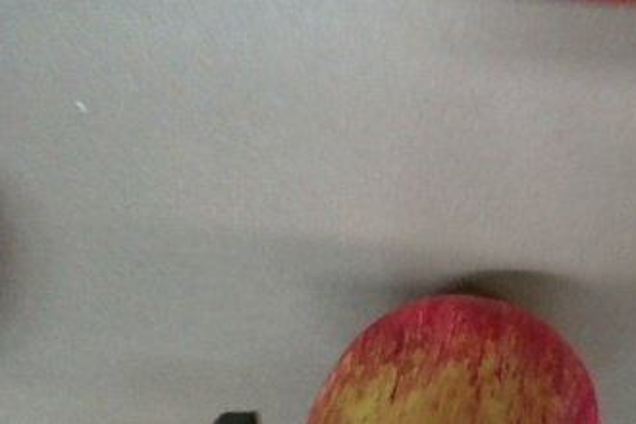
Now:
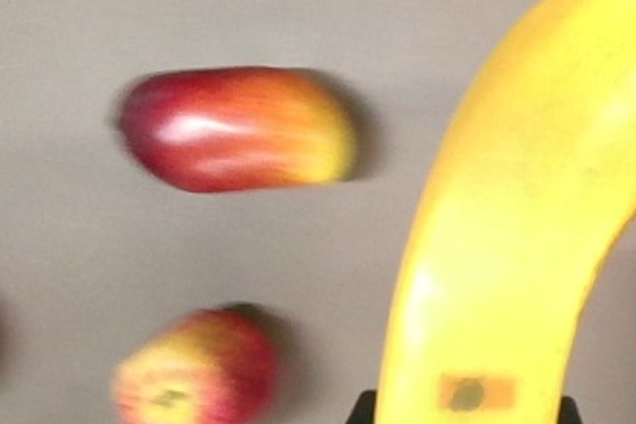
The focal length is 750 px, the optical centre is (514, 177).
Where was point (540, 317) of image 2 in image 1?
out of view
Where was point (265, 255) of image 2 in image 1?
[630, 158]
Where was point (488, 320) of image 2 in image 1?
out of view
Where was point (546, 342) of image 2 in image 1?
out of view
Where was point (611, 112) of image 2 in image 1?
out of view
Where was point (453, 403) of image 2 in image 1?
out of view
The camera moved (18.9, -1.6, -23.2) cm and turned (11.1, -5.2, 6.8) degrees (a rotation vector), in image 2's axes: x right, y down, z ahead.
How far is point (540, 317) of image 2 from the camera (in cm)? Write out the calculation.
In image 1: out of view, so can't triangulate
Depth ≈ 12.1 cm
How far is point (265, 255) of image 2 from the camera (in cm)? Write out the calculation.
In image 1: (630, 158)
Lens distortion: small
Corrected for the turn = (630, 158) rotated by (-11.1, 5.2, -6.8) degrees = (708, 287)
Shift in x = 708 - 265 = 443 px
Pixels from centre = 708 - 514 = 194 px
Depth = (focal length * move right - pixels from centre * move ahead) / shift = (750 * 18.9 - 194 * (-23.2)) / 443 = (14175 - (-4500.8)) / 443 = 18675.8 / 443 = 42.2 cm
